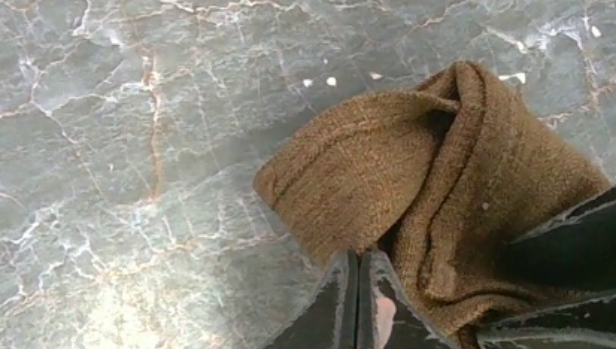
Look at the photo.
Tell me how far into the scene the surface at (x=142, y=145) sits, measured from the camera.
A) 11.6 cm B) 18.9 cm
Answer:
B)
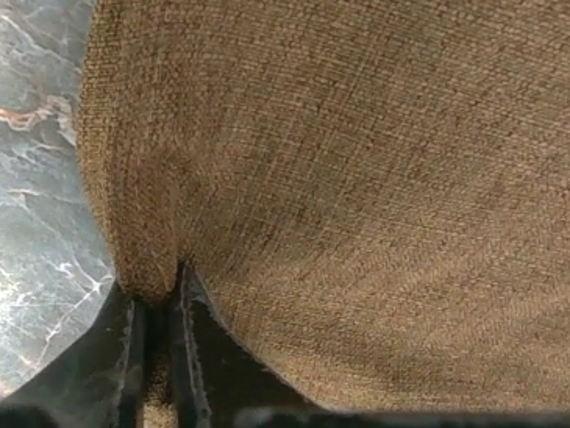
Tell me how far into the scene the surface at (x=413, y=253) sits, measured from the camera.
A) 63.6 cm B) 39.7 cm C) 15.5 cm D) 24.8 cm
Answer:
C)
